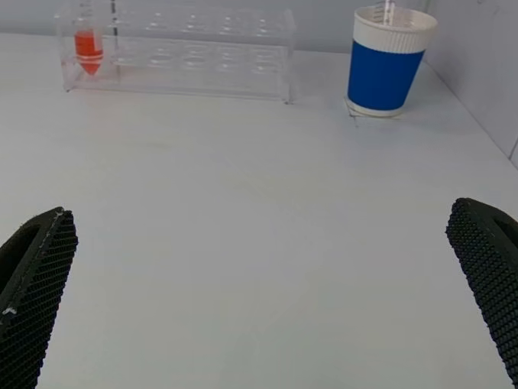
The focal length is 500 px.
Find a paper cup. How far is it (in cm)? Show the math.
Position in the image: (388, 44)
Edge pixels: (386, 116), (395, 25)
Span in pixels = sqrt((395 - 386)^2 + (116 - 25)^2) = 91 px
True span ≈ 8.8 cm
Depth = focal length * true span / span in pixels = 500 * 8.8 / 91 = 48.4 cm
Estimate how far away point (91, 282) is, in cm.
30.0
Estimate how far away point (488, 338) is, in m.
0.28
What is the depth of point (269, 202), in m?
0.38
